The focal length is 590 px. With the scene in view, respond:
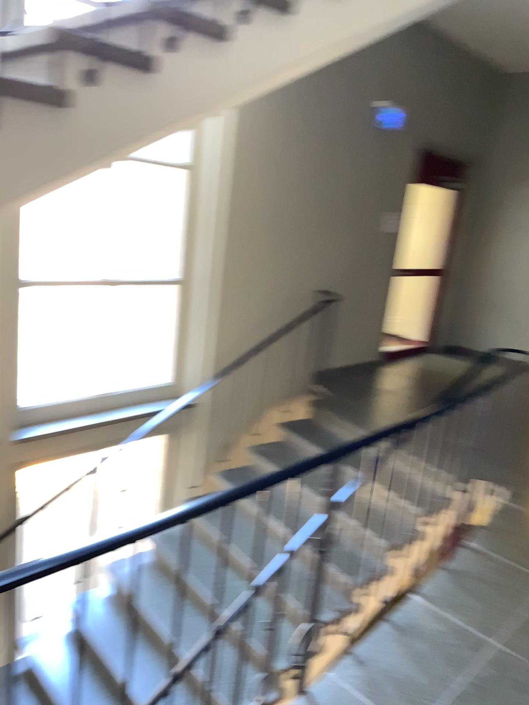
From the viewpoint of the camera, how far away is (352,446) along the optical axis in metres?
4.70

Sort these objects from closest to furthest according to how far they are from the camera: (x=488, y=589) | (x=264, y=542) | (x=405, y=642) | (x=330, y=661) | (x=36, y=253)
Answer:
(x=330, y=661), (x=405, y=642), (x=488, y=589), (x=36, y=253), (x=264, y=542)

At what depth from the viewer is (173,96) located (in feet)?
6.31

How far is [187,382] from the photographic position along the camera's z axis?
16.0ft

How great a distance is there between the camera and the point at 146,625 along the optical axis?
3.88 m

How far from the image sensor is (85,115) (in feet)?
5.73

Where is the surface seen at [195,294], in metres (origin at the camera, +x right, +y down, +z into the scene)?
(-0.55, -0.41, 4.74)

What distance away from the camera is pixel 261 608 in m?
3.38

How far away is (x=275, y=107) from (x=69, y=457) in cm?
305

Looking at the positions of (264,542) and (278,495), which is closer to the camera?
(264,542)

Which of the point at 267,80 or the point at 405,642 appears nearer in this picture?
the point at 267,80

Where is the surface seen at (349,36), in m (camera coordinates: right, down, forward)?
(0.35, -1.23, 2.34)

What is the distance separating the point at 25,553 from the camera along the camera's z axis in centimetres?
412

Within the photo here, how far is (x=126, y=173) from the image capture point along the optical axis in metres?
4.05

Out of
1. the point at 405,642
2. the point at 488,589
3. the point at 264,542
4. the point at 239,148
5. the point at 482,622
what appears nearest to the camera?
the point at 405,642

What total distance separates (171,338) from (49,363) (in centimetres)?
110

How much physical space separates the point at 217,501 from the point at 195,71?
342 centimetres

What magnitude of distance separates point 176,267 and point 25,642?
294 cm

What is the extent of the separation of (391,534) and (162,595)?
1.61 metres

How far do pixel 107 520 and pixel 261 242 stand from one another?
2543 millimetres

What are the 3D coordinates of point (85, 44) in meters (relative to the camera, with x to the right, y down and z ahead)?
(-0.54, -0.91, 1.77)

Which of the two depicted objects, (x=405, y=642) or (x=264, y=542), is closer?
(x=405, y=642)

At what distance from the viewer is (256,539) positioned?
4258 millimetres
